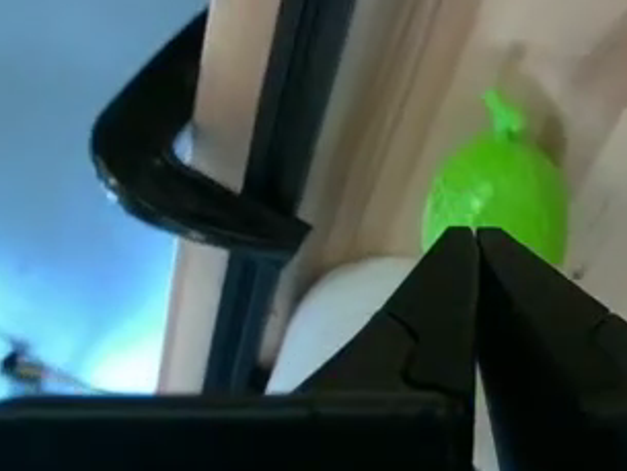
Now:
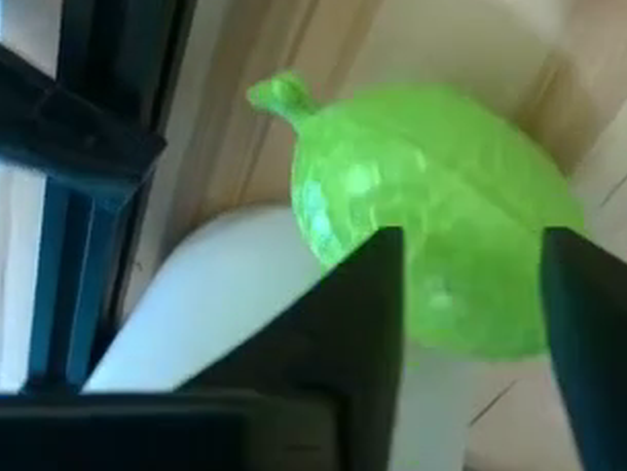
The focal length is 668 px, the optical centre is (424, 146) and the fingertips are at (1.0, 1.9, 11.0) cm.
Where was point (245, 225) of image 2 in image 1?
[350, 276]
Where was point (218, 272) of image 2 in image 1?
[344, 307]
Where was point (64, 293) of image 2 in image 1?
[233, 335]
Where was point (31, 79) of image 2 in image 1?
[227, 195]
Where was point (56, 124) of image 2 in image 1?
[244, 221]
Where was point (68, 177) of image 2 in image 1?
[255, 253]
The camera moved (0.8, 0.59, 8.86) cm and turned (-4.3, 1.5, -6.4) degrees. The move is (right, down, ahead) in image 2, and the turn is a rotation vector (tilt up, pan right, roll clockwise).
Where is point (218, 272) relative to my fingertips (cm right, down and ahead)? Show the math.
Match in image 1: (344, 307)
Lens distortion: small
Without the rotation = (344, 307) rotated by (4.3, -1.5, 6.4) degrees = (313, 245)
Shift in x = 313 − 218 = 95 px
Pixels from centre = 313 − 424 = -111 px
Depth = (focal length × move right − pixels from centre × move ahead) ÷ shift = (668 × 0.8 − (-111) × 8.86) ÷ 95 = (534.4 − (-983.46)) ÷ 95 = 1517.86 ÷ 95 = 16.0 cm
Right of the camera = (x − centre x) × depth ÷ focal length = (218 − 424) × 16.0 ÷ 668 = -4.9 cm
Down from the camera = (y − centre y) × depth ÷ focal length = (272 − 146) × 16.0 ÷ 668 = 3.0 cm
Offset = (right, down, depth) − fingertips = (-4.9, 3.0, 16.0) − (1.0, 1.9, 11.0) = (-5.9, 1.1, 5.0) cm
If I closed now, would that point be between the fingertips? no
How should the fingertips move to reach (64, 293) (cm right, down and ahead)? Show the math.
Match in image 1: (233, 335)
Lens distortion: small
Without the rotation = (233, 335) rotated by (4.3, -1.5, 6.4) degrees = (200, 260)
Shift in x = 200 − 64 = 136 px
Pixels from centre = 200 − 424 = -224 px
Depth = (focal length × move right − pixels from centre × move ahead) ÷ shift = (668 × 0.8 − (-224) × 8.86) ÷ 136 = (534.4 − (-1984.64)) ÷ 136 = 2519.04 ÷ 136 = 18.5 cm
Right of the camera = (x − centre x) × depth ÷ focal length = (64 − 424) × 18.5 ÷ 668 = -10.0 cm
Down from the camera = (y − centre y) × depth ÷ focal length = (293 − 146) × 18.5 ÷ 668 = 4.1 cm
Offset = (right, down, depth) − fingertips = (-10.0, 4.1, 18.5) − (1.0, 1.9, 11.0) = (-11.0, 2.2, 7.5) cm
If I closed now, would that point be between the fingertips? no
